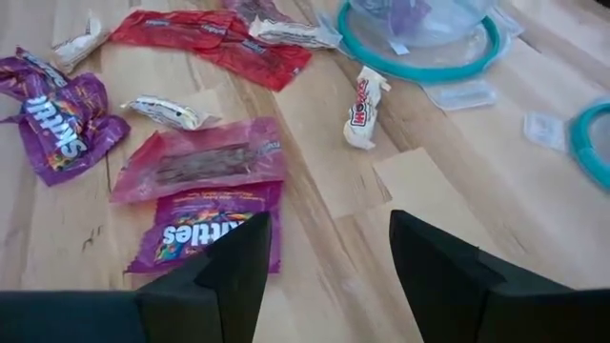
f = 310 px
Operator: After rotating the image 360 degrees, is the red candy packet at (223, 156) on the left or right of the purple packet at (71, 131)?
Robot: right
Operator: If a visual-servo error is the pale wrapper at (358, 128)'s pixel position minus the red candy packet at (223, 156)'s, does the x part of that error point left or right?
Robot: right
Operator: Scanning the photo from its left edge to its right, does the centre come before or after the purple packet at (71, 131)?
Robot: after
